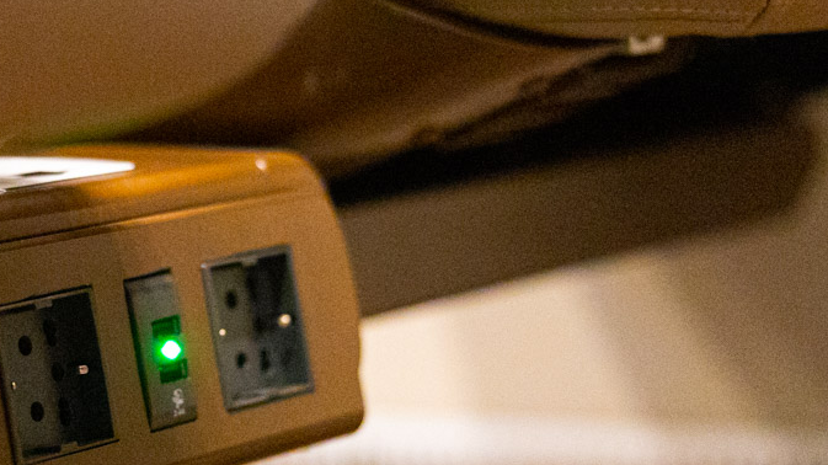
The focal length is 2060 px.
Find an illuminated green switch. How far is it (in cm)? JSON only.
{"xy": [160, 351], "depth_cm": 60.0}
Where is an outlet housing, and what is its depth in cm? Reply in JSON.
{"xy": [52, 374], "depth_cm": 57.9}
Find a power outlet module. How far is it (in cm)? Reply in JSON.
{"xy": [49, 340], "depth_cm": 58.0}
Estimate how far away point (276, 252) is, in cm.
63.8
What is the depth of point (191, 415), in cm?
60.5
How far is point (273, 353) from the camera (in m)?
0.63
